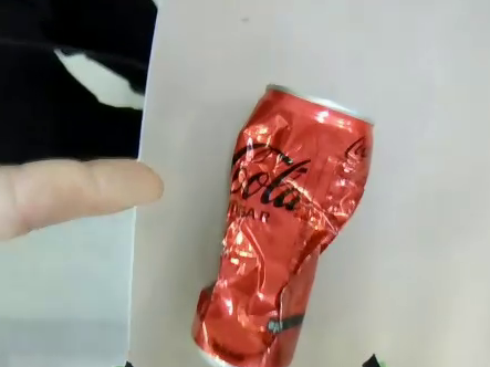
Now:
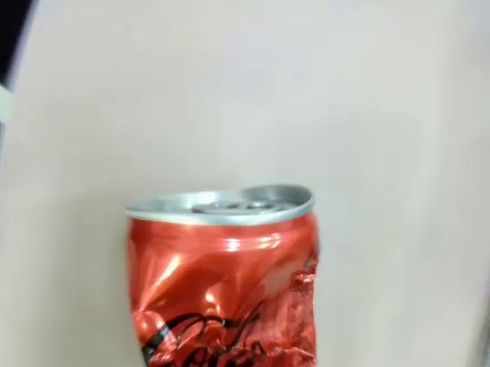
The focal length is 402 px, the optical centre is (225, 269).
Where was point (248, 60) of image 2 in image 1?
[352, 46]
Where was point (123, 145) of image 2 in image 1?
hidden
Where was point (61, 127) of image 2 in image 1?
[197, 108]
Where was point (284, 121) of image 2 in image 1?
[388, 98]
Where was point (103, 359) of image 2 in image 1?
hidden
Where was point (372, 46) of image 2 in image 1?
[458, 30]
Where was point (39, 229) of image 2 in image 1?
[180, 194]
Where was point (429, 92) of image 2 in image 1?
out of view
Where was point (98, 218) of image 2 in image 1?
hidden
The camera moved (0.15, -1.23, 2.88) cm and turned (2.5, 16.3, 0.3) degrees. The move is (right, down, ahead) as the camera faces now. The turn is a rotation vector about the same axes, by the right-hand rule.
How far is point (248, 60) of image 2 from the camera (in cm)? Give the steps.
Same point in image 1: (352, 46)
Lens distortion: too large to triangulate
Estimated depth ≈ 15.9 cm
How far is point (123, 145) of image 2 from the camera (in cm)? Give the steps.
Same point in image 1: hidden, so can't triangulate
Estimated depth ≈ 16.0 cm
